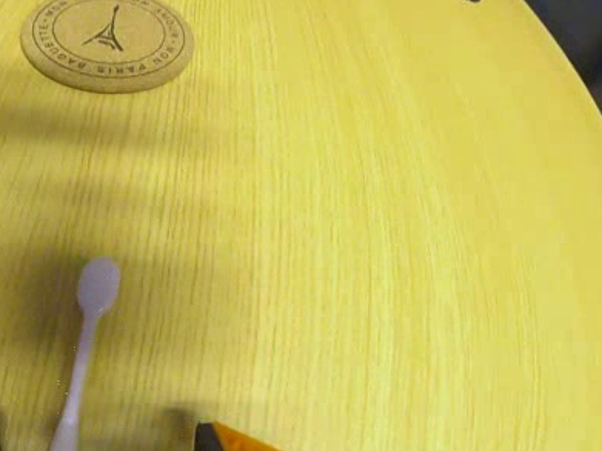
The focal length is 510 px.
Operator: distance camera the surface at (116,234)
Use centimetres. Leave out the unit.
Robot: 18.3
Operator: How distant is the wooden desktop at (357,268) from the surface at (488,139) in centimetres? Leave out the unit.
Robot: 16.1
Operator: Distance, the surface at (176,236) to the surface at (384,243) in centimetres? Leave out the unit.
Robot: 9.9
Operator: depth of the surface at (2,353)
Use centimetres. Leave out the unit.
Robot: 14.4
